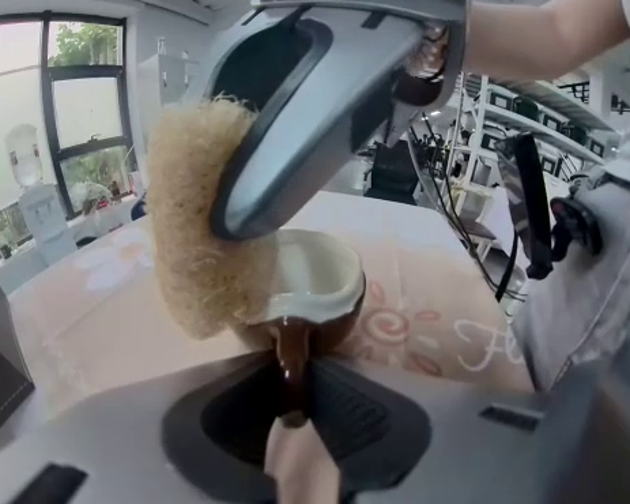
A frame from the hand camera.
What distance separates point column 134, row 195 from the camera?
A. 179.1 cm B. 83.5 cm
A

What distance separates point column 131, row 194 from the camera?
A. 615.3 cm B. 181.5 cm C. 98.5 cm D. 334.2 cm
B

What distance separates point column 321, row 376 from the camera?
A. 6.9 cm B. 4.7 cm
A

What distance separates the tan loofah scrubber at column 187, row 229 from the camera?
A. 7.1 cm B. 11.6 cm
A

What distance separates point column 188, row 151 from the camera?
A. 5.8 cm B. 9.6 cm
A

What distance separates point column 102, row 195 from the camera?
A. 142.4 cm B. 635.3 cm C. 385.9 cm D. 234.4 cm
A

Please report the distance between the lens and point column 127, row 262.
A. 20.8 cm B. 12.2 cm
A

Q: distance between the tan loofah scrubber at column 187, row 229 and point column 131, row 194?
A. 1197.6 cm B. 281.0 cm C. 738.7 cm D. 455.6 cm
B

